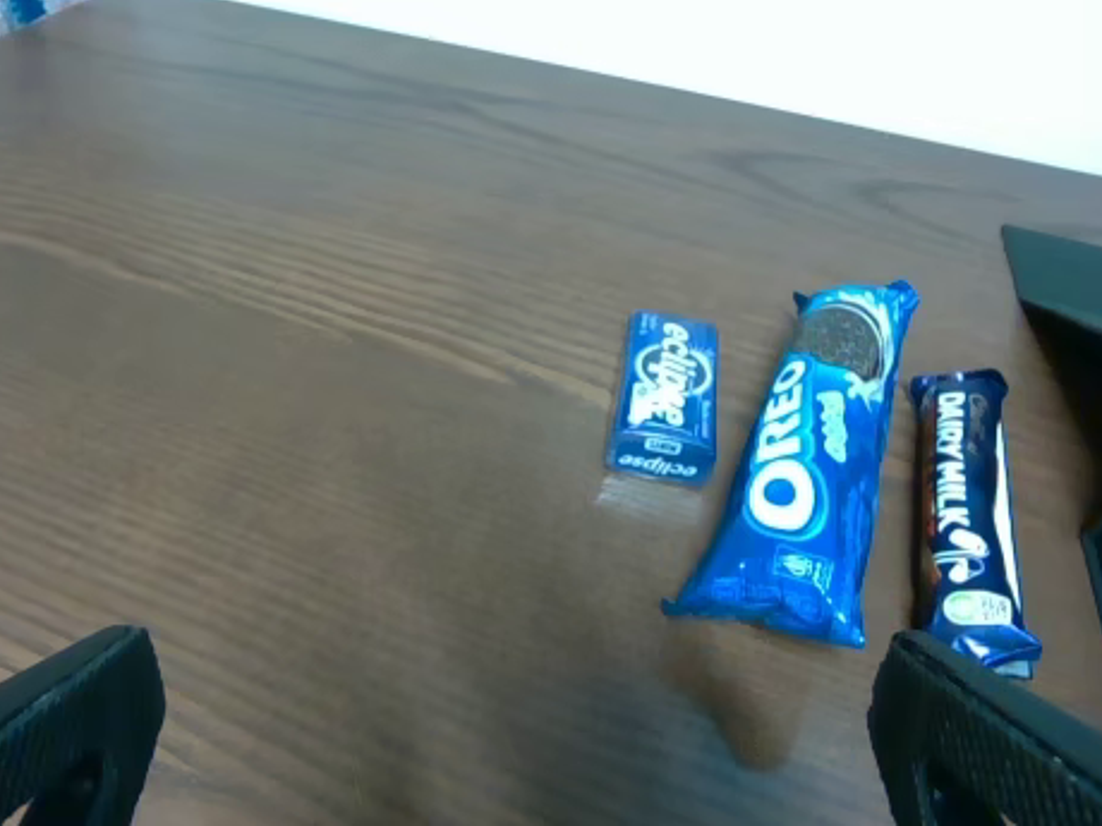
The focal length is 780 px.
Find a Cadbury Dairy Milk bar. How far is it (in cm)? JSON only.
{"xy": [971, 575], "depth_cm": 24.9}
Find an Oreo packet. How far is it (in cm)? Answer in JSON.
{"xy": [779, 573], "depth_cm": 23.4}
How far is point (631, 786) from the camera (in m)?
0.220
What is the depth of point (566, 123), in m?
0.519
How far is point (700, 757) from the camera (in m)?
0.227
